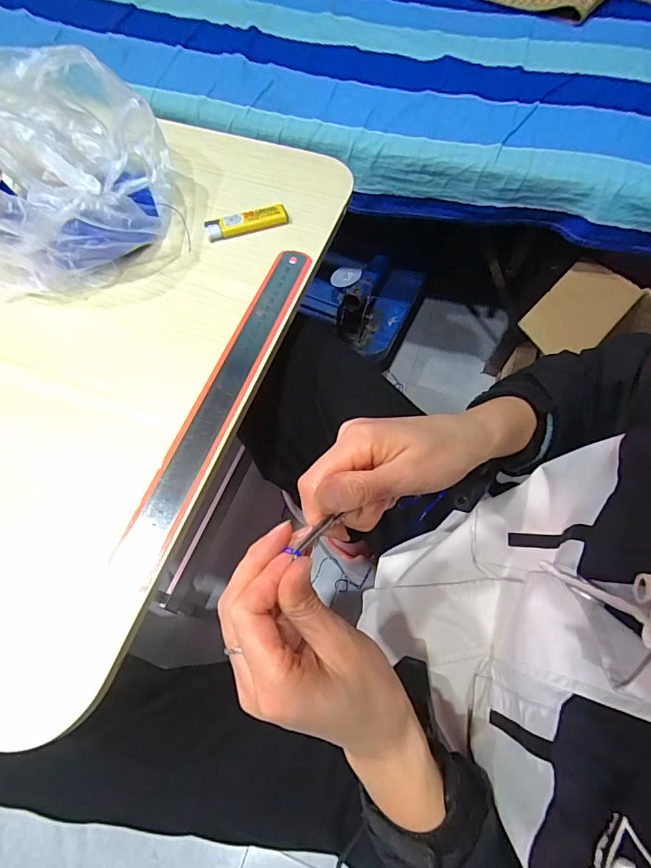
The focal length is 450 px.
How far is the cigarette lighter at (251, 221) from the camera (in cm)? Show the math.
Edges: (204, 233), (287, 212)
Real size: about 8.5 cm
Apparent size = sqrt((287 - 204)^2 + (233 - 212)^2) = 86 px
Distance from the camera = focal length * real size / apparent size = 450 * 8.5 / 86 = 44.5 cm
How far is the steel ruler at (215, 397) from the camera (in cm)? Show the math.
Edges: (303, 255), (130, 566)
Real size: about 29.9 cm
Apparent size = sqrt((303 - 130)^2 + (566 - 255)^2) = 356 px
Distance from the camera = focal length * real size / apparent size = 450 * 29.9 / 356 = 37.8 cm
